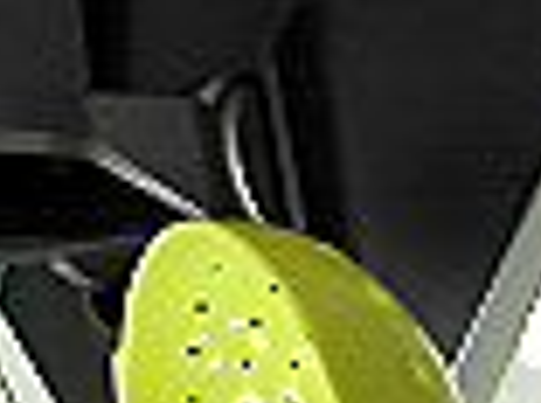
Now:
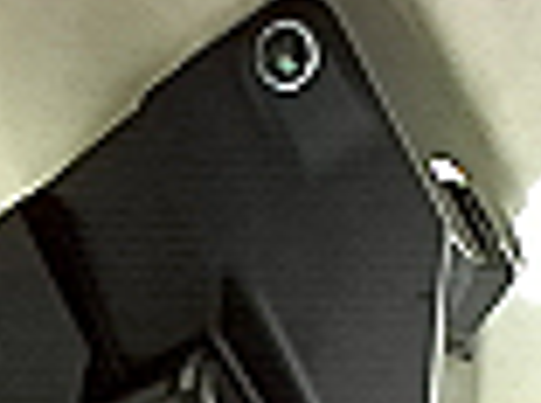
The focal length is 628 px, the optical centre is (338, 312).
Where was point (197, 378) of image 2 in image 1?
[222, 96]
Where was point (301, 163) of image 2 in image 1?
out of view
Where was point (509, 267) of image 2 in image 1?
out of view
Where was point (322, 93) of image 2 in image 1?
out of view
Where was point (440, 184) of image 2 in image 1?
out of view
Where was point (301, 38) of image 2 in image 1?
out of view
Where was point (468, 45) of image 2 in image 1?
out of view
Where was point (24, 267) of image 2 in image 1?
out of view
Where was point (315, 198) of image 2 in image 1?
out of view
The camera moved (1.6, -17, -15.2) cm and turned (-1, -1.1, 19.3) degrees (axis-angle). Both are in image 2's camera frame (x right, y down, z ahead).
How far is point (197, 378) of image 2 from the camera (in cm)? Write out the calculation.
Same point in image 1: (222, 96)
Lens distortion: small
Without the rotation = (222, 96) rotated by (1, 1.1, -19.3) degrees = (167, 134)
Parallax in y = 134 - 378 = -244 px
Pixels from centre = 134 - 312 = -178 px
Depth = (focal length * move down - pixels from centre * move ahead) / parallax = (628 * (-17) - (-178) * (-15.2)) / (-244) = (-10676 - 2705.6) / (-244) = -13381.6 / (-244) = 54.8 cm
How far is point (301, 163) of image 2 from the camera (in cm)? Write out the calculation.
Same point in image 1: out of view, so can't triangulate
Depth ≈ 54.3 cm
